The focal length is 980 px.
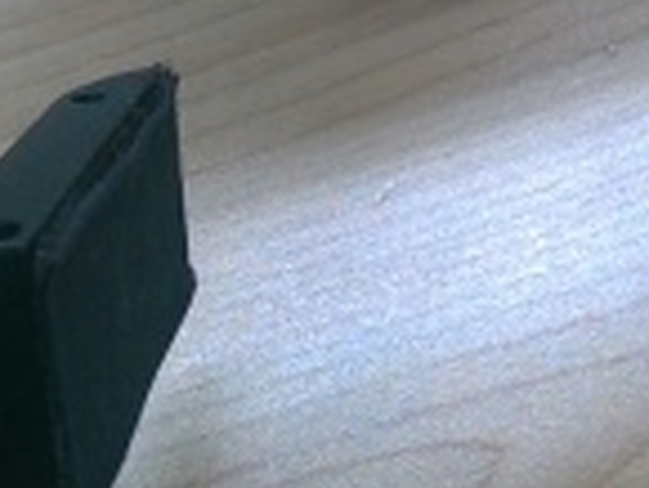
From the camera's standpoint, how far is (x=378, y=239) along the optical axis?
0.147 meters

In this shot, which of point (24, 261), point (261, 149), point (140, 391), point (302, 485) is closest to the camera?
point (24, 261)

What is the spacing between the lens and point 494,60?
0.162 metres

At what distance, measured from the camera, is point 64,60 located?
157 millimetres

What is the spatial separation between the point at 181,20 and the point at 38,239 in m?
0.095

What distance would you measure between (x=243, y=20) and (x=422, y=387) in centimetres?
6.8

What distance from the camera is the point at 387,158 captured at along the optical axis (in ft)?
0.502

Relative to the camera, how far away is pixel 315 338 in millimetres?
140

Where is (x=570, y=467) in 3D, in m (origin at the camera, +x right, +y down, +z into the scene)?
(0.034, 0.031, 0.134)

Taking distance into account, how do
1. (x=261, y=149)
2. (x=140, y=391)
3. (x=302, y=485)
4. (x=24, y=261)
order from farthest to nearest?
(x=261, y=149), (x=302, y=485), (x=140, y=391), (x=24, y=261)

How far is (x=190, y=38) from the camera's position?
0.160m

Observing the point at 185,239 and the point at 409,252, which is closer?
the point at 185,239

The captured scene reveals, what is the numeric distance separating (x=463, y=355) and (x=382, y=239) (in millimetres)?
21

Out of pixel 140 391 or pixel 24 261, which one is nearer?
pixel 24 261

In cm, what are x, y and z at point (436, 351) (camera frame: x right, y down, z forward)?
(1.6, 1.5, 14.0)

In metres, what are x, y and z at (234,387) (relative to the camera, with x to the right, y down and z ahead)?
(-0.012, 0.019, 0.137)

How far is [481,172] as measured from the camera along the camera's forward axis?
0.153m

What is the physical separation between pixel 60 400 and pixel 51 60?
9.3cm

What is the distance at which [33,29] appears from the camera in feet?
0.523

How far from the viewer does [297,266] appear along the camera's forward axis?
0.145 meters

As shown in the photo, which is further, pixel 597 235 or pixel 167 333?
pixel 597 235

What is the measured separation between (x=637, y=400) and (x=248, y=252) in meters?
0.060

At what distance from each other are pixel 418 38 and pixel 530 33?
2.0cm
